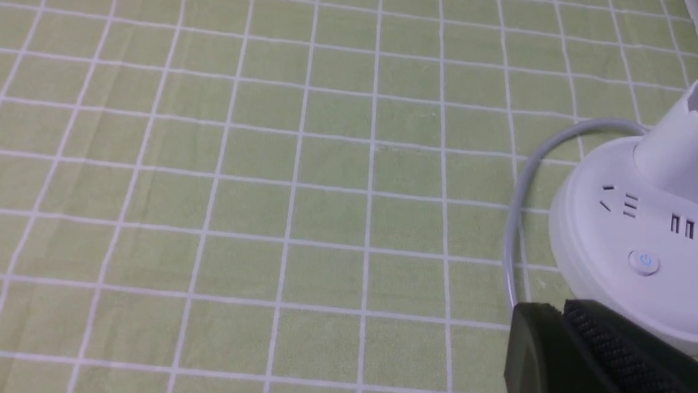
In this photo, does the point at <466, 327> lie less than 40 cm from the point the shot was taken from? yes
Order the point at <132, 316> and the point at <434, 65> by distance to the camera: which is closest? the point at <132, 316>
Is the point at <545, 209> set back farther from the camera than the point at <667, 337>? yes
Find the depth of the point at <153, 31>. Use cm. 38.5 cm
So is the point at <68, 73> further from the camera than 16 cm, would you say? yes
